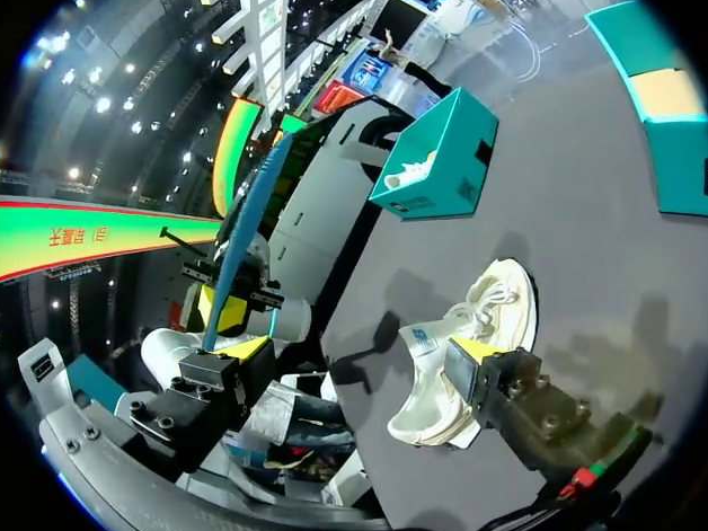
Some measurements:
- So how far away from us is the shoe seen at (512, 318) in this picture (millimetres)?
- It's 245 millimetres away.
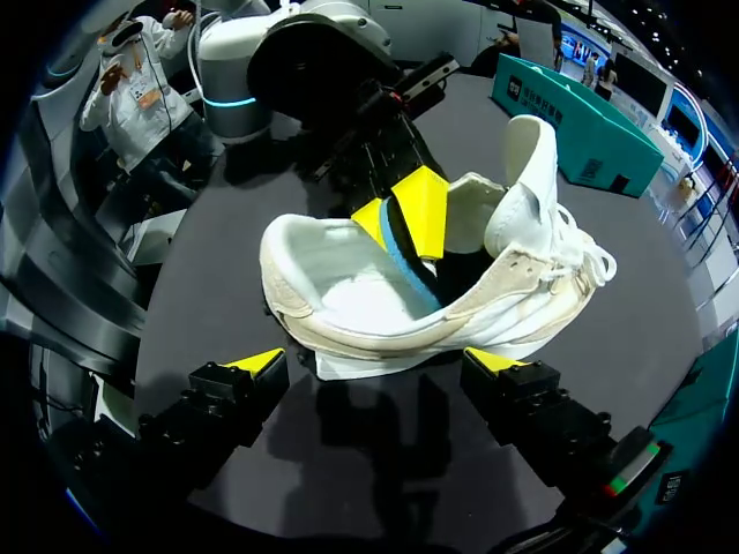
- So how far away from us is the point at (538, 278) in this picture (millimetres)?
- It's 107 millimetres away.
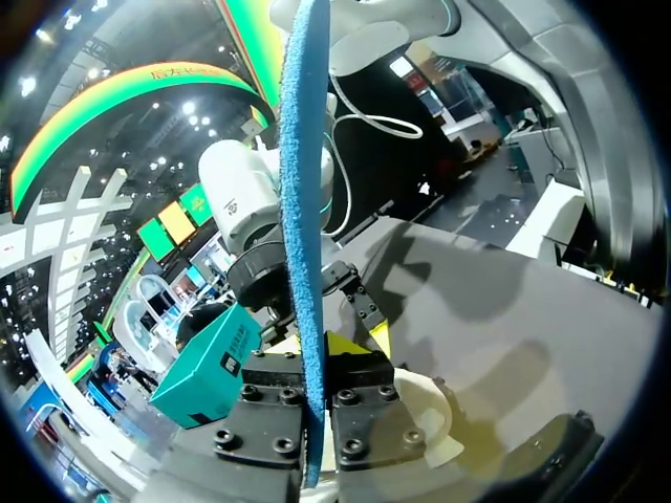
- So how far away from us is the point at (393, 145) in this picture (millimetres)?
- It's 2168 millimetres away.
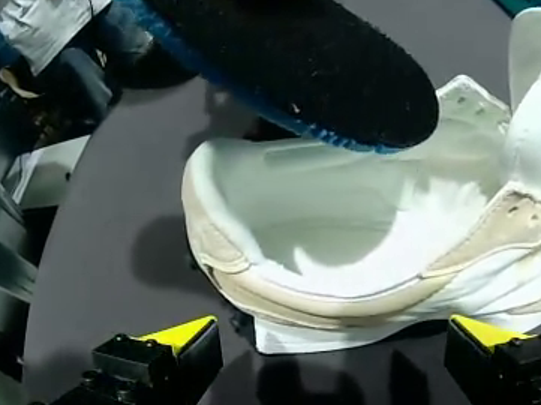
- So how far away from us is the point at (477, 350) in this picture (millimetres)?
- It's 74 millimetres away.
